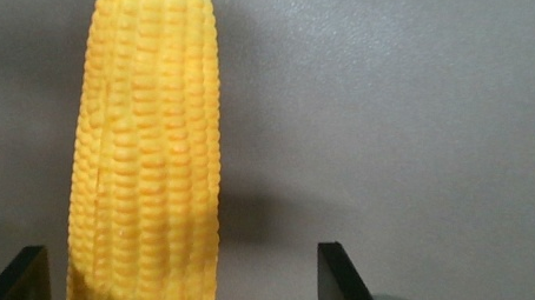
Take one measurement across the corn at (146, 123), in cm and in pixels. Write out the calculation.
True size ≈ 4.2 cm
Edge pixels: (78, 122), (219, 126)
Apparent size = √((219 - 78)² + (126 - 122)²) = 141 px
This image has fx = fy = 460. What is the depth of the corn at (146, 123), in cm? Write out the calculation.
Distance from the camera = focal length · true size / apparent size = 460 · 4.2 / 141 = 13.7 cm
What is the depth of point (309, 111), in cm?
16.2
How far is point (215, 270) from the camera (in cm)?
14.0
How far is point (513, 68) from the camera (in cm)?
16.2
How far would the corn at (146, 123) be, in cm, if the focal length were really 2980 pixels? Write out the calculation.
Distance from the camera = focal length · true size / apparent size = 2980 · 4.2 / 141 = 88.8 cm
